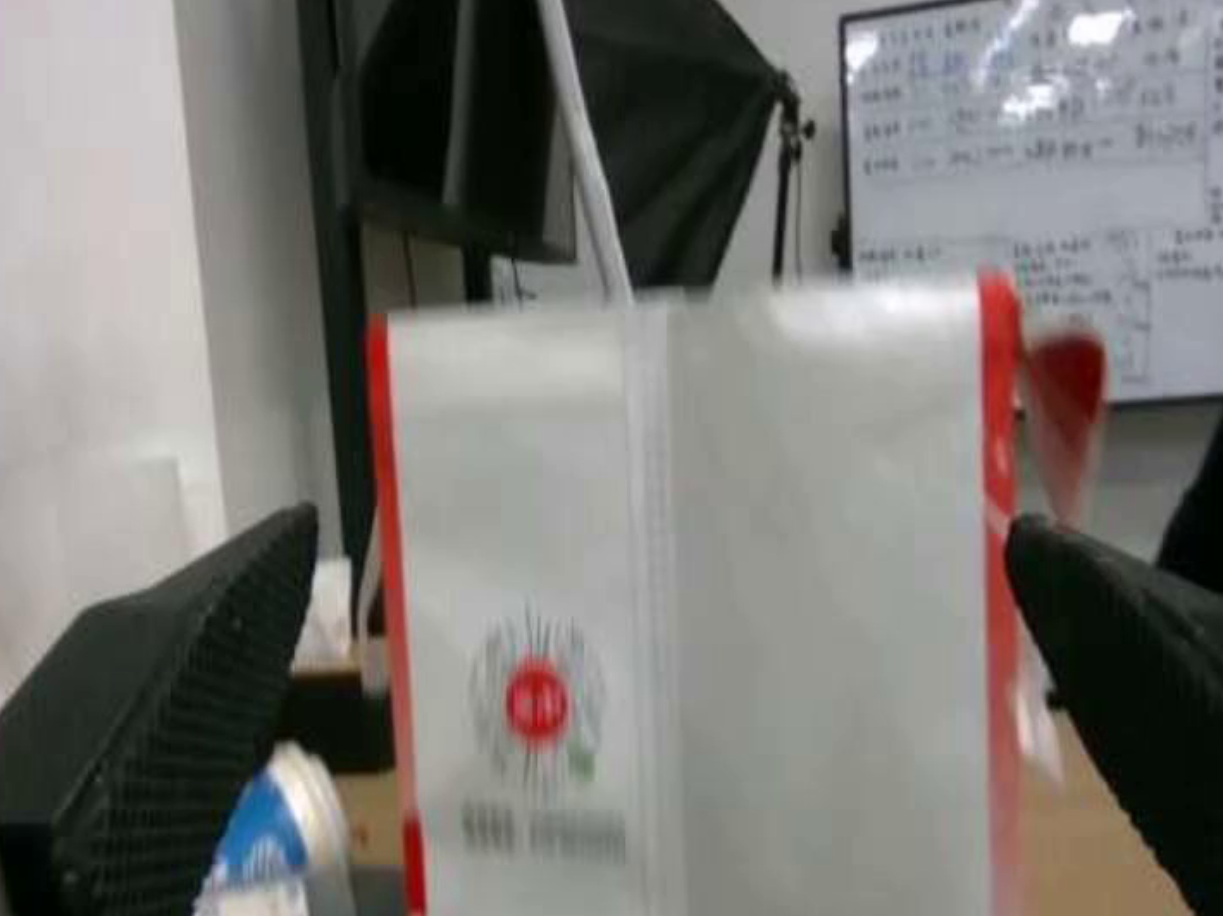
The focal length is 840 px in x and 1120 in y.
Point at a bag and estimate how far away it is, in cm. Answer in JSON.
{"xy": [688, 648], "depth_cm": 23.7}
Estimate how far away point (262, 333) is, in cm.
90.5
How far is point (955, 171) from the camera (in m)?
2.261
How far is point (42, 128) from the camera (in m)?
0.829
